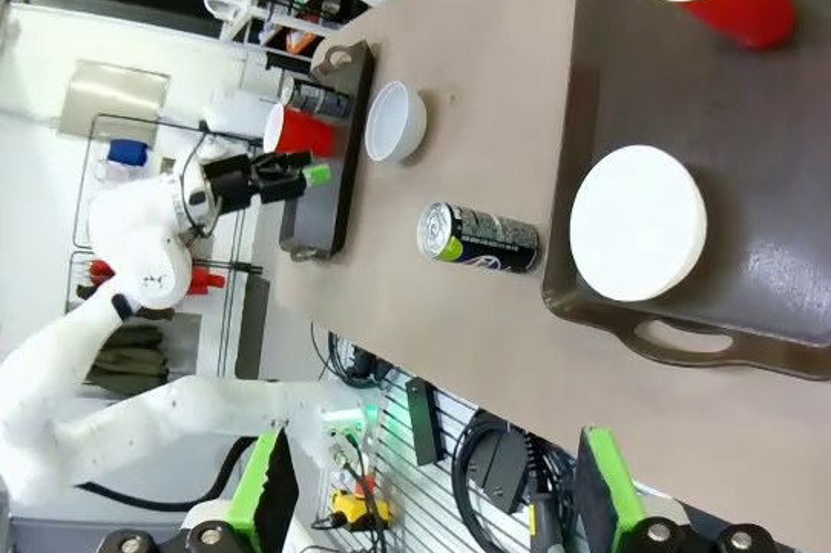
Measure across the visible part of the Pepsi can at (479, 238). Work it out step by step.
Actual span ≈ 4.9 cm
Edge pixels: (474, 266), (485, 213)
Span in the image = √((485 - 474)² + (266 - 213)²) = 54 px
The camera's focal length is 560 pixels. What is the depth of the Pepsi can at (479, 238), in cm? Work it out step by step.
Depth = focal length · actual span / span in the image = 560 · 4.9 / 54 = 50.8 cm
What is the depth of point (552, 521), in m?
0.625
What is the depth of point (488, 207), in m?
0.613
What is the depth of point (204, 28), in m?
4.217
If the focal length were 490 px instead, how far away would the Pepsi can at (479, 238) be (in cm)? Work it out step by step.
Depth = focal length · actual span / span in the image = 490 · 4.9 / 54 = 44.5 cm
